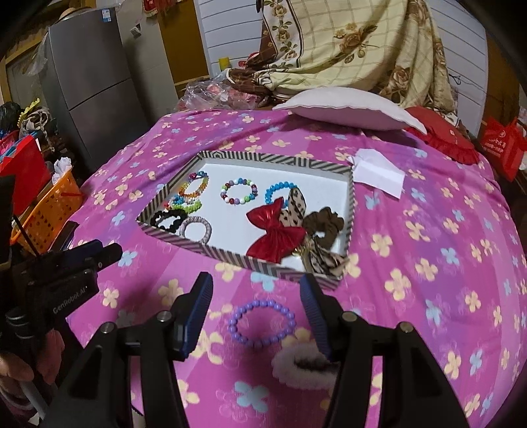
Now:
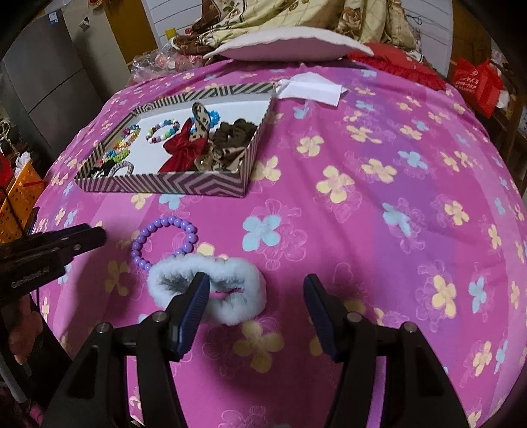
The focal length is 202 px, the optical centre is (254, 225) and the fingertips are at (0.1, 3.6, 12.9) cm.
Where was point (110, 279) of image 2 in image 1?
[198, 346]
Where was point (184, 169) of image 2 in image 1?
[281, 256]
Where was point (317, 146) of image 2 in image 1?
[387, 247]
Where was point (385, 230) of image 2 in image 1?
[425, 323]
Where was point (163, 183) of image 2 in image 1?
[256, 264]
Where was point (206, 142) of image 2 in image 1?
[304, 233]
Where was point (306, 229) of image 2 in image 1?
[376, 321]
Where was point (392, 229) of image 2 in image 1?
[429, 322]
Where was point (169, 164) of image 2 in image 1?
[261, 246]
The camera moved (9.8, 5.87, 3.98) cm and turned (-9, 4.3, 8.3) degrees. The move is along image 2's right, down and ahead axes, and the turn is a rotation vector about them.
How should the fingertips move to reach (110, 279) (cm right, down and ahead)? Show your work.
Match in image 1: (198, 346)
Lens distortion: too large to triangulate
Depth ≈ 17.8 cm
Right of the camera ≈ -16.2 cm
Down from the camera ≈ 6.1 cm
Offset = (right, down, depth) − fingertips = (-16.2, 6.1, 17.8) − (0.1, 3.6, 12.9) = (-16.3, 2.5, 4.9) cm
Between the fingers? no
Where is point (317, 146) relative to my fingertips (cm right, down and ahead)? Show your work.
Match in image 1: (387, 247)
Lens distortion: too large to triangulate
Depth ≈ 21.7 cm
Right of the camera ≈ 7.4 cm
Down from the camera ≈ -9.3 cm
Offset = (right, down, depth) − fingertips = (7.4, -9.3, 21.7) − (0.1, 3.6, 12.9) = (7.3, -12.9, 8.8) cm
Between the fingers? no
